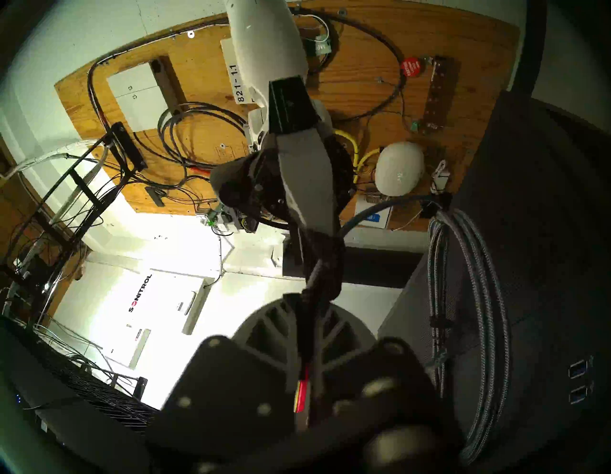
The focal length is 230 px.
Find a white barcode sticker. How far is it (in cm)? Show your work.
Pixel: (242, 97)
Edge pixels: (222, 39), (245, 104)
Size in pixels = sqrt((245 - 222)**2 + (104 - 39)**2) = 69 px
Actual size ~ 24.9 cm
Depth = focal length * actual size / size in pixels = 230 * 24.9 / 69 = 83.0 cm
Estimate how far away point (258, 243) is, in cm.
201.9
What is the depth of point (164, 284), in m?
1.951
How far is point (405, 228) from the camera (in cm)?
153.2
